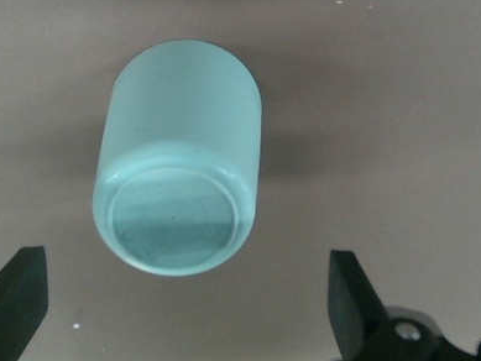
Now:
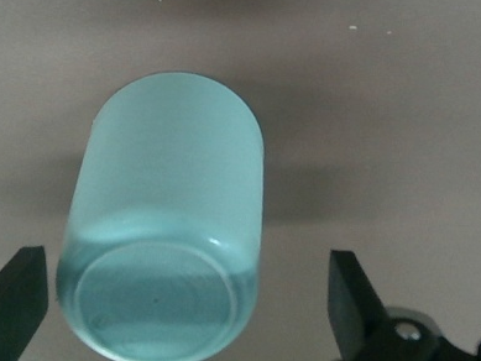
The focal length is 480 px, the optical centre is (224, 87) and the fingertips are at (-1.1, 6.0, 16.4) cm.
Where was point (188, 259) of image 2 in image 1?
[200, 182]
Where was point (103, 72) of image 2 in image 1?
[123, 39]
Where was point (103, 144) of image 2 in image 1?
[124, 98]
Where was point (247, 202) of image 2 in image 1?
[247, 145]
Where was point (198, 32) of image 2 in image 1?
[206, 5]
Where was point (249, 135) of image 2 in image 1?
[249, 94]
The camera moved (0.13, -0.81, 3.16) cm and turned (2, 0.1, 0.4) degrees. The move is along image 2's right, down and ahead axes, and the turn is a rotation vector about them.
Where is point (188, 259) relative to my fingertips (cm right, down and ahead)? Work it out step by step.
In image 1: (200, 182)
Lens distortion: small
With the camera's turn undone = (200, 182) rotated by (-2, -0.1, -0.4) degrees = (200, 200)
Shift in y = 200 - 259 = -59 px
Pixels from centre = 200 - 87 = 113 px
Depth = (focal length * move down - pixels from centre * move ahead) / shift = (480 * (-0.81) - 113 * 3.16) / (-59) = (-388.8 - 357.08) / (-59) = -745.88 / (-59) = 12.6 cm
Right of the camera = (x - centre x) * depth / focal length = (188 - 224) * 12.6 / 480 = -0.9 cm
Down from the camera = (y - centre y) * depth / focal length = (259 - 87) * 12.6 / 480 = 4.5 cm
From the fingertips = (right, down, depth) - fingertips = (-0.9, 4.5, 12.6) - (-1.1, 6.0, 16.4) = (0.2, -1.5, -3.8) cm
Would the fingertips close on that exact spot? no
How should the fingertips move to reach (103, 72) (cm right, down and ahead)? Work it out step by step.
In image 1: (123, 39)
Lens distortion: small
With the camera's turn undone = (123, 39) rotated by (-2, -0.1, -0.4) degrees = (122, 57)
Shift in x = 122 - 103 = 19 px
Pixels from centre = 122 - 224 = -102 px
Depth = (focal length * move right - pixels from centre * move ahead) / shift = (480 * 0.13 - (-102) * 3.16) / 19 = (62.4 - (-322.32)) / 19 = 384.72 / 19 = 20.2 cm
Right of the camera = (x - centre x) * depth / focal length = (103 - 224) * 20.2 / 480 = -5.1 cm
Down from the camera = (y - centre y) * depth / focal length = (72 - 87) * 20.2 / 480 = -0.6 cm
From the fingertips = (right, down, depth) - fingertips = (-5.1, -0.6, 20.2) - (-1.1, 6.0, 16.4) = (-4.0, -6.6, 3.8) cm
Would the fingertips close on that exact spot? no
